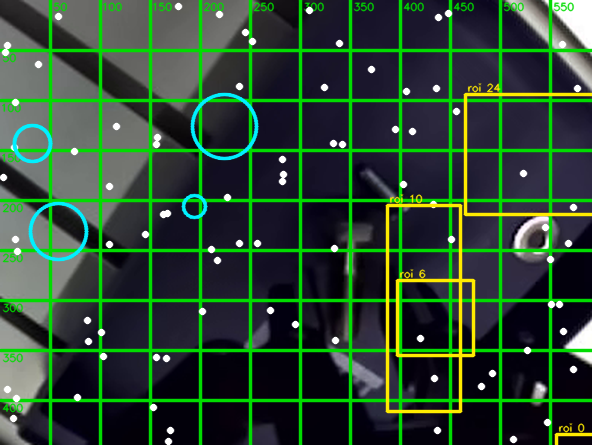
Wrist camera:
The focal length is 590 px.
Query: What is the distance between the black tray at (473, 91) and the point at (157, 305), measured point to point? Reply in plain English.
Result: Looks like 123 mm.
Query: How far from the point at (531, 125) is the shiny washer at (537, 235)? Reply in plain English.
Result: approx 38 mm
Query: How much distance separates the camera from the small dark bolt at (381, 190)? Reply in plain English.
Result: Depth: 171 mm.
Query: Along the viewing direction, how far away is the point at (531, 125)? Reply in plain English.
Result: I'd say 172 mm.
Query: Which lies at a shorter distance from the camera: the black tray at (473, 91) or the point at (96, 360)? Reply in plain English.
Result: That's the black tray at (473, 91).
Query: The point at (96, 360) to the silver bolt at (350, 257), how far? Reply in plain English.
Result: roughly 102 mm
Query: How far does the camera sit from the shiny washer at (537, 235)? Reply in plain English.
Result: Around 186 mm.
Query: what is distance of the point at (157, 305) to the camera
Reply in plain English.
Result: 192 mm.
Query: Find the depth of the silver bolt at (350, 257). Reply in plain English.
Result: 171 mm from the camera.
